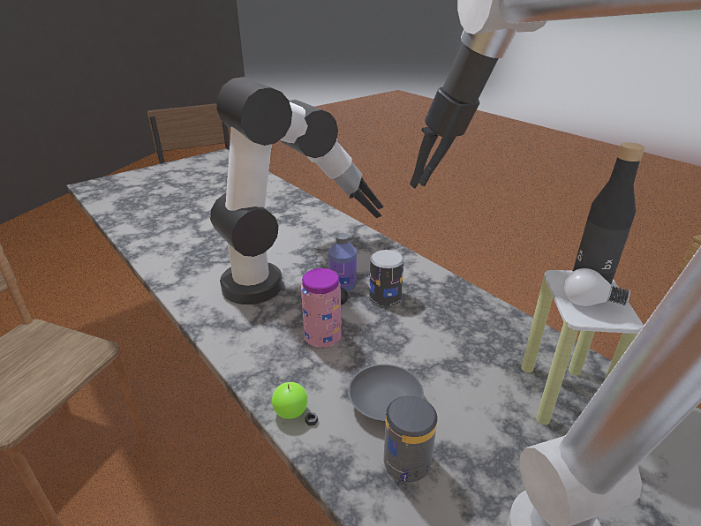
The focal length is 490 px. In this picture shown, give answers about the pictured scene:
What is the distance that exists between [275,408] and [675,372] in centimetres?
58.8

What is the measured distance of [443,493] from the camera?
2.352 feet

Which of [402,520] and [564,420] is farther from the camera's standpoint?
[564,420]

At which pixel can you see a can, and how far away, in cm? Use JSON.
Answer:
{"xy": [386, 278], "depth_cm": 105.6}

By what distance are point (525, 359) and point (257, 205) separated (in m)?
0.616

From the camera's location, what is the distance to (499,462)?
76.1cm

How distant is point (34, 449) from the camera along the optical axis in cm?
181.6

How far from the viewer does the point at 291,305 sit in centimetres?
110.6

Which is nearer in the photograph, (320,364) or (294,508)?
(320,364)

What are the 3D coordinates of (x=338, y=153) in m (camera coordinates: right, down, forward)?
(-0.029, -0.262, 1.165)

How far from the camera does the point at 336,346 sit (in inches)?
38.96

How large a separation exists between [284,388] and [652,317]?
569 mm

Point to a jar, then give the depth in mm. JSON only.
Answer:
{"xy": [321, 307], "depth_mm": 926}

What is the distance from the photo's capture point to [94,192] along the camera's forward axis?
164.1cm

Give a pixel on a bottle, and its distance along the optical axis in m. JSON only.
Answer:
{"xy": [611, 216], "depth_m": 0.703}

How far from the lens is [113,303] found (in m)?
2.587

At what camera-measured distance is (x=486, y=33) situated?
2.197ft

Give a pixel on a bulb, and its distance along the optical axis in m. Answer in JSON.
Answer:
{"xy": [592, 289], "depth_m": 0.711}

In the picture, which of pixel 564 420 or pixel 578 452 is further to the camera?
pixel 564 420

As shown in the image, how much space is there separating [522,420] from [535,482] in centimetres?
25.5

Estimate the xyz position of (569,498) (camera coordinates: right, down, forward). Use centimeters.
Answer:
(23.8, 25.5, 53.0)
